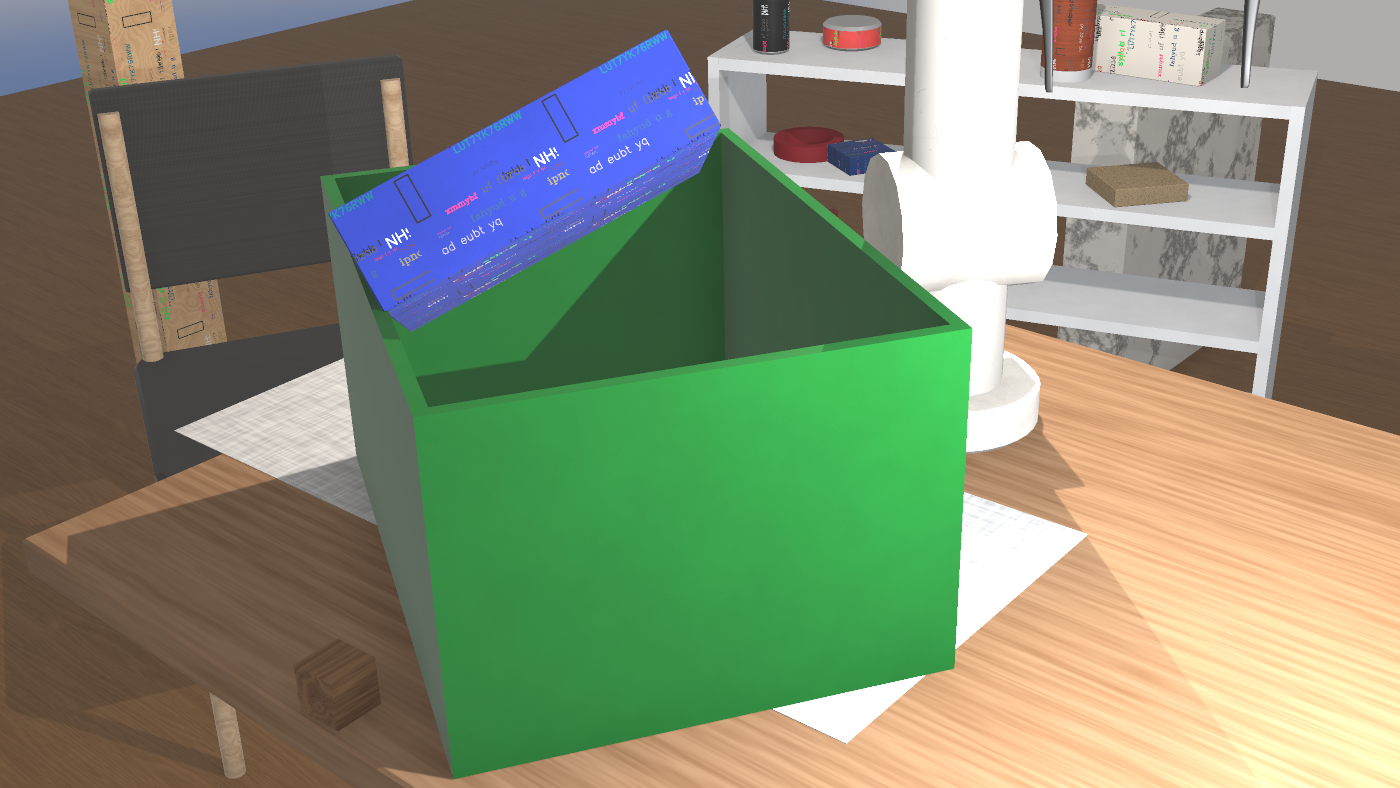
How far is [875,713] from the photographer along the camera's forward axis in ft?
3.072

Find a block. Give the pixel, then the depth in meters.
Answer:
[337,684], 0.923 meters

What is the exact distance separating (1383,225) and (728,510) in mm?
3586

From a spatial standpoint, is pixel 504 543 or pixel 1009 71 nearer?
pixel 504 543

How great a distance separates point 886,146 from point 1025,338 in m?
1.043

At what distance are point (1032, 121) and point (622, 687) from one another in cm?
422.1

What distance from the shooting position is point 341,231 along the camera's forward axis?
0.917 metres

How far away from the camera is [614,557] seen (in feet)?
2.842

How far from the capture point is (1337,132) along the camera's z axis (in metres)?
4.711

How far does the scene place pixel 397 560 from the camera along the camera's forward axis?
1.022m

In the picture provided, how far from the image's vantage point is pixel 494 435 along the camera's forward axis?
0.815 meters

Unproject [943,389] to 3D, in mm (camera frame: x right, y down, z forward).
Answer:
(132, -2, 888)

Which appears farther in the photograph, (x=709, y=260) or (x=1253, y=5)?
(x=709, y=260)

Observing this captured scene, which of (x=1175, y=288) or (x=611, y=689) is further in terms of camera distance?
(x=1175, y=288)

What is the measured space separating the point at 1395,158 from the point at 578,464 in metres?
4.199

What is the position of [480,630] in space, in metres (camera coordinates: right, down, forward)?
(-0.115, 0.124, 0.859)

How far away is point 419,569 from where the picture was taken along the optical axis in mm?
890

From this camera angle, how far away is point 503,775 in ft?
2.937
